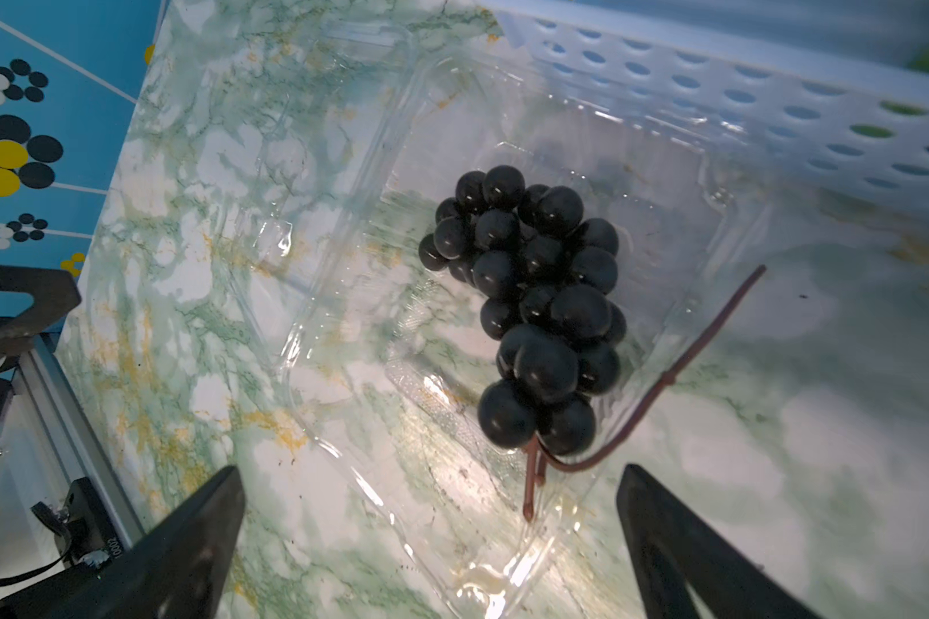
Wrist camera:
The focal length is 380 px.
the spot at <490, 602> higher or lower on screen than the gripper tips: lower
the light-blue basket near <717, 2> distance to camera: 160 mm
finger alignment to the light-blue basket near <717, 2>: 122 mm to the right, 110 mm up
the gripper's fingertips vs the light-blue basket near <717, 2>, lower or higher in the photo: lower
